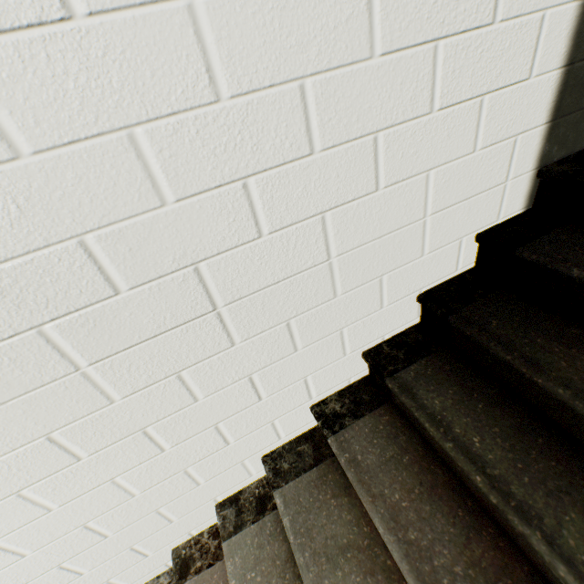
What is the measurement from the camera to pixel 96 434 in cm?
94

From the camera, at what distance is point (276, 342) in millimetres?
1063

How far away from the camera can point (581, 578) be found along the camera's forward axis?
2.21 feet

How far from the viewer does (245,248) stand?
0.83 metres

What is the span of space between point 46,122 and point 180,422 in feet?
3.10

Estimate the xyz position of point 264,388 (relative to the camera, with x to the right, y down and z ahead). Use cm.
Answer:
(-11, 38, 116)

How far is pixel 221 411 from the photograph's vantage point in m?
1.13

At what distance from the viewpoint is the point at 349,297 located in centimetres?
111

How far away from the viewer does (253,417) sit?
1.22m

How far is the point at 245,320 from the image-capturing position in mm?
959

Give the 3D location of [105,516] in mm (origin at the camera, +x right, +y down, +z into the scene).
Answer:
(-733, 880, 1147)

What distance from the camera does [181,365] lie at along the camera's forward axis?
0.94m

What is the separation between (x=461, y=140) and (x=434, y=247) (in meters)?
0.38

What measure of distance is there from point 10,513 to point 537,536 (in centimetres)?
156

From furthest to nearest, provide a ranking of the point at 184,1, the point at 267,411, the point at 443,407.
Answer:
the point at 267,411
the point at 443,407
the point at 184,1

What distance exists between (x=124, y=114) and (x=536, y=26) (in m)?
1.17

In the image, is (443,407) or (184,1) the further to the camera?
(443,407)

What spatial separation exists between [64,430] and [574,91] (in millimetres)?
2064

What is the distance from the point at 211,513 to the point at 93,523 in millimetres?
530

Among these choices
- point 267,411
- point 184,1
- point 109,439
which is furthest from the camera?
point 267,411

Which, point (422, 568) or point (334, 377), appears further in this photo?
point (334, 377)

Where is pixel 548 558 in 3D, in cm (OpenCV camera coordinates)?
(63, 65, 71)

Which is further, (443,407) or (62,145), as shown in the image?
(443,407)
